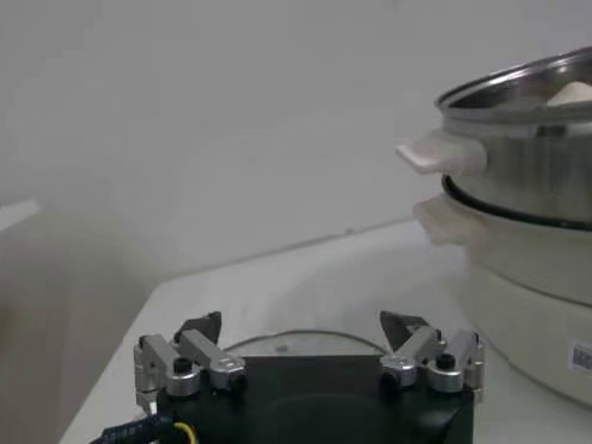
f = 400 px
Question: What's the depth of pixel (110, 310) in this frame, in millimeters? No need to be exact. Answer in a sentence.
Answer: From the lens, pixel (110, 310) is about 739 millimeters away.

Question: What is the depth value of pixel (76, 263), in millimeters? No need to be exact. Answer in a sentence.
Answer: The estimated depth of pixel (76, 263) from the camera is 703 millimeters.

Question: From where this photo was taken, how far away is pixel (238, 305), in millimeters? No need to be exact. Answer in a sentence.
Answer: The depth at pixel (238, 305) is 563 millimeters.

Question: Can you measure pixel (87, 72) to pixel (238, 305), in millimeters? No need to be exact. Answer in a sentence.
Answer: Pixel (87, 72) and pixel (238, 305) are 421 millimeters apart.

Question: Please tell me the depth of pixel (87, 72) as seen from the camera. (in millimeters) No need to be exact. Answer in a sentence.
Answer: In camera coordinates, pixel (87, 72) has a depth of 594 millimeters.

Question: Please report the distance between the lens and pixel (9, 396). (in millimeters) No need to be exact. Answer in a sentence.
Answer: The distance from the camera to pixel (9, 396) is 804 millimeters.

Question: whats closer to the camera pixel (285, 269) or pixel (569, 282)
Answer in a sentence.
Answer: Depth-wise, of pixel (285, 269) and pixel (569, 282), the nearer is pixel (569, 282).

